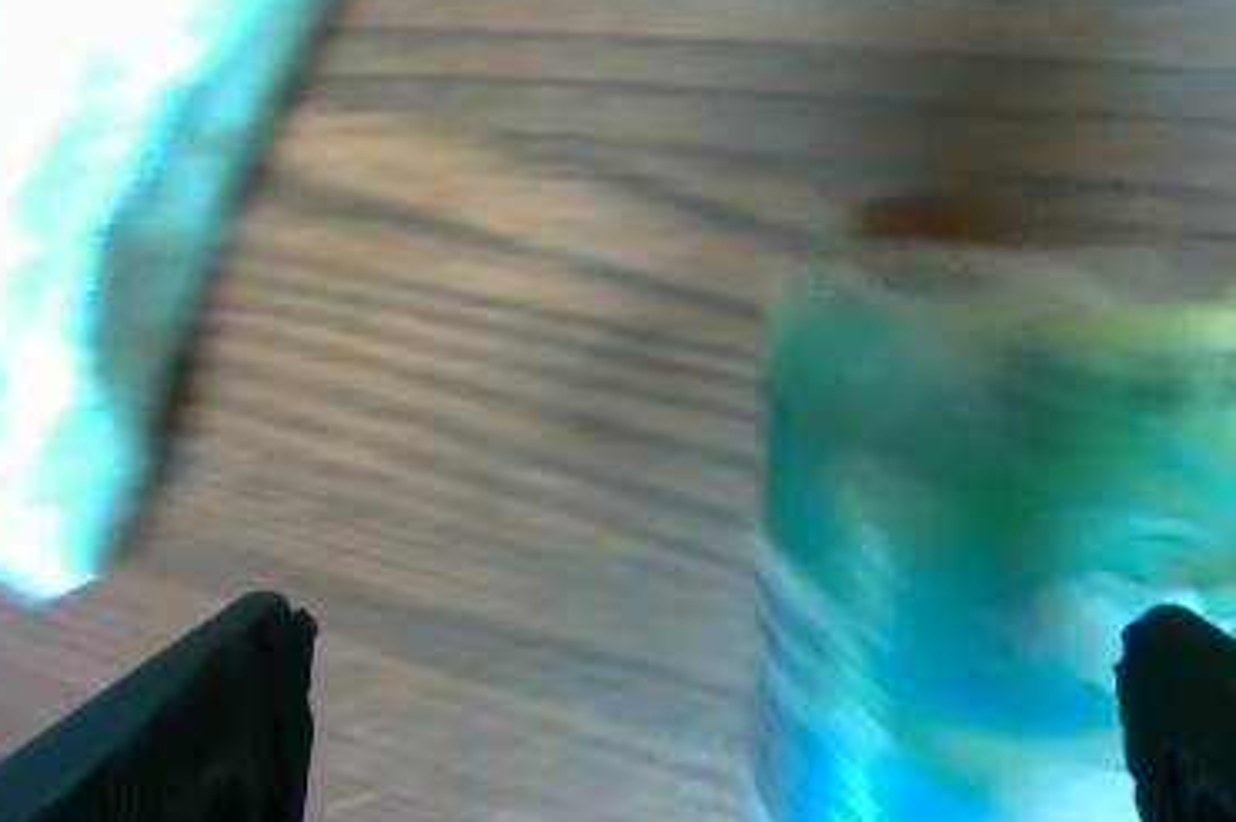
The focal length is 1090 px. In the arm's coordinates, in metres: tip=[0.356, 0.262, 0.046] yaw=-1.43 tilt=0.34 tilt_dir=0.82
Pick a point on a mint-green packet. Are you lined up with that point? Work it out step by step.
Mint-green packet: at (1033, 409)
Going straight down, the gripper lands at: (834, 457)
Gap right in the image ≈ 0.024 m
Gap up in the image ≈ 0.018 m
Image right, in the arm's axes = (cos(yaw), sin(yaw)) = (cos(-1.43), sin(-1.43)) = (0.140, -0.990)
Image up, in the arm's axes = (-sin(yaw), cos(yaw)) = (0.990, 0.140)
Move = gap right × image right + gap up × image up = 0.024 × (0.140, -0.990) + 0.018 × (0.990, 0.140) = (0.021, -0.021) m
Target = tip + move = (0.356, 0.262) + (0.021, -0.021) = (0.377, 0.241) m
Length of the move = √(0.021² + (-0.021)²) = 0.030 m
Lined up (within 0.02 m)? 0.030 ≥ 0.02, so no
